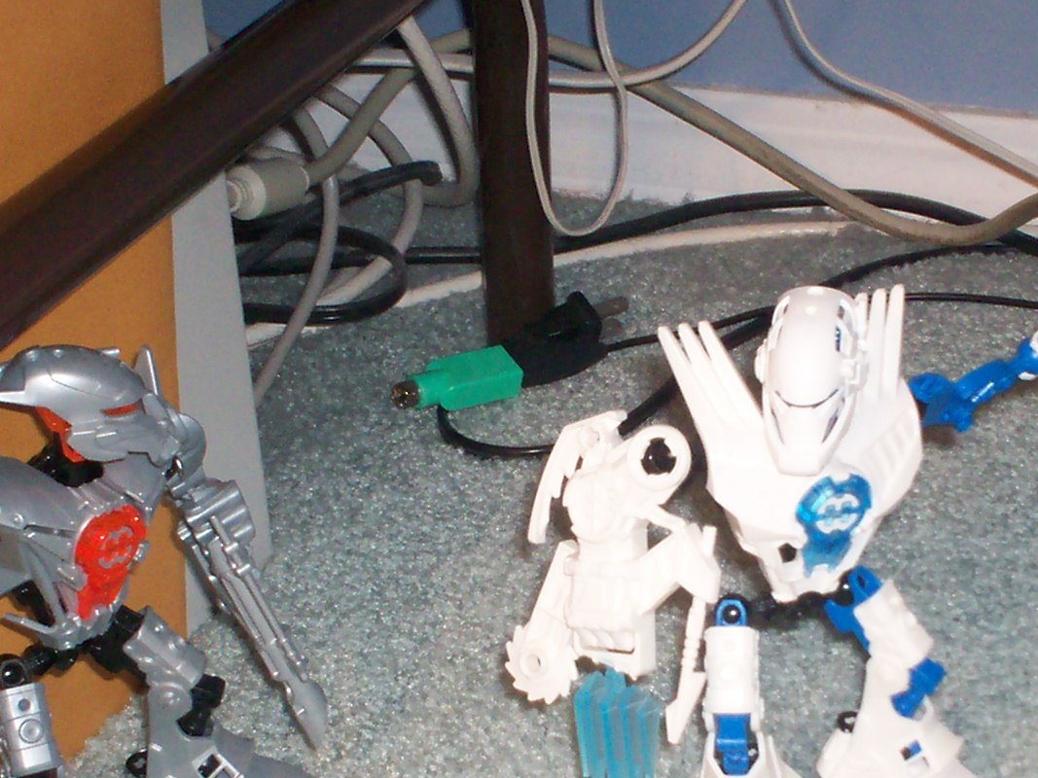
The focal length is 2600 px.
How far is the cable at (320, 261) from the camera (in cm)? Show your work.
Endpoints: (304, 108), (261, 404)
Real span ~ 10.7 cm
Span in pixels = sqrt((304 - 261)**2 + (404 - 108)**2) = 299 px
Distance = focal length * real span / span in pixels = 2600 * 10.7 / 299 = 93.0 cm
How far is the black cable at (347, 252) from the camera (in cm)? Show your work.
Endpoints: (240, 273), (408, 278)
Real span ~ 6.4 cm
Span in pixels = sqrt((408 - 240)**2 + (278 - 273)**2) = 168 px
Distance = focal length * real span / span in pixels = 2600 * 6.4 / 168 = 99.0 cm
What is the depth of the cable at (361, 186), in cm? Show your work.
Endpoints: (239, 250), (440, 175)
Real span ~ 8.2 cm
Span in pixels = sqrt((440 - 239)**2 + (250 - 175)**2) = 215 px
Distance = focal length * real span / span in pixels = 2600 * 8.2 / 215 = 99.2 cm
